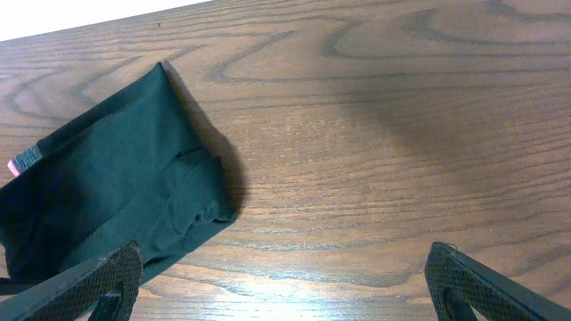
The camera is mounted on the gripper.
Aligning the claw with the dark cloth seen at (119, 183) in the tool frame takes 18.2 cm left and 8.6 cm down.
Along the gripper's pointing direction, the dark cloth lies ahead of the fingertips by 20.7 cm.
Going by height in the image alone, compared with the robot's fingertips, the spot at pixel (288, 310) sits lower.
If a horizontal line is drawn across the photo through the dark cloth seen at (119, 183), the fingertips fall below it.
